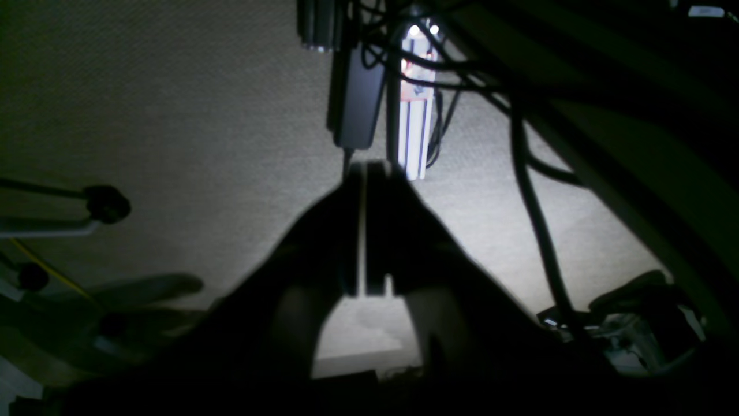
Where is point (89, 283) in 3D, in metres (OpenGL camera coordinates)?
(-0.814, -0.207, -0.879)

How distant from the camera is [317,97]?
0.58 metres

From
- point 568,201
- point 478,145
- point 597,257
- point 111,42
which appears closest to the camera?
point 111,42

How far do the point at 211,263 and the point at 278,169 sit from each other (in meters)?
0.39

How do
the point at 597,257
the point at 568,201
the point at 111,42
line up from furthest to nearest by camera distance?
the point at 597,257 > the point at 568,201 > the point at 111,42

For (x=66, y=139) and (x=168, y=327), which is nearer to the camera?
(x=66, y=139)

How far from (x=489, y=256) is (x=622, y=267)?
589mm

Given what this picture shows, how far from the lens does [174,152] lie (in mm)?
625

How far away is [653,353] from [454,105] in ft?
4.89

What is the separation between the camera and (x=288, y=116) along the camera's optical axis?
0.59m

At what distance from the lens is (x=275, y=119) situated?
59.8cm

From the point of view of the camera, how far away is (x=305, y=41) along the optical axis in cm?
46.2

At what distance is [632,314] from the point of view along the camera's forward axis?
141.3cm

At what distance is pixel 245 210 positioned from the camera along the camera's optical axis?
0.75m

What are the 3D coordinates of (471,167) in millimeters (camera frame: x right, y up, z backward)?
(225, 103, -737)

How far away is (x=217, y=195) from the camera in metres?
0.71

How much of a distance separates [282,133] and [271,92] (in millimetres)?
82

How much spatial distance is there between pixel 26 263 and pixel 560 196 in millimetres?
1403

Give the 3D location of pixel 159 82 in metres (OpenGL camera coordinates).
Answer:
(-0.369, 0.220, -0.531)

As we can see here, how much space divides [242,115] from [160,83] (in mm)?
137

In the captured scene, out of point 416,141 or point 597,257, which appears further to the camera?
point 597,257

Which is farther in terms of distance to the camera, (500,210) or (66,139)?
(500,210)

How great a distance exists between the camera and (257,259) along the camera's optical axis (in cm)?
87.3
